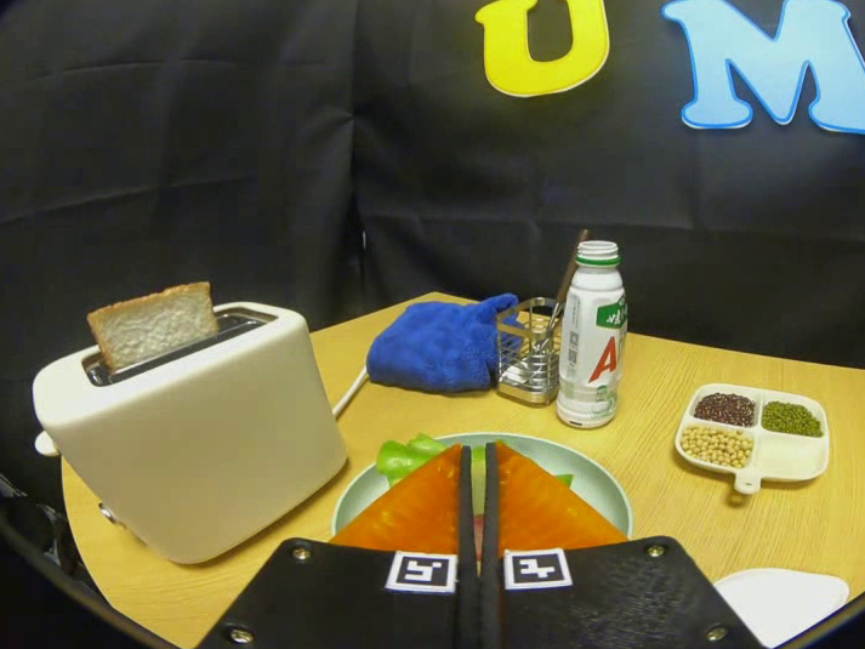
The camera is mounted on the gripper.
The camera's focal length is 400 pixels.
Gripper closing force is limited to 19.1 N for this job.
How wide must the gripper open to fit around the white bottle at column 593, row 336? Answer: roughly 5.9cm
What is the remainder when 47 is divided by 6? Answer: It is 5
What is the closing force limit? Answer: The gripper's closing force is limited to 19.1 N.
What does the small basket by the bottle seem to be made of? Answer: Shiny metal
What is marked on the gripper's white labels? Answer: Black-and-white square codes
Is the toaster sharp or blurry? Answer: Sharp
